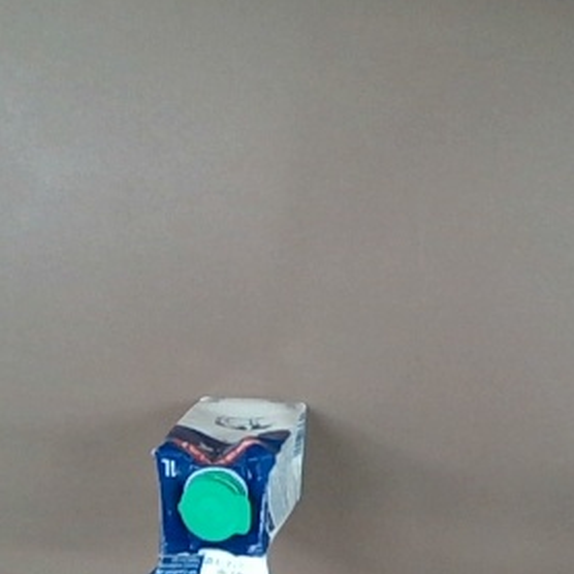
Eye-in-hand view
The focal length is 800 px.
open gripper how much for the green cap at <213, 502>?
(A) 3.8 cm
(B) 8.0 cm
(A)
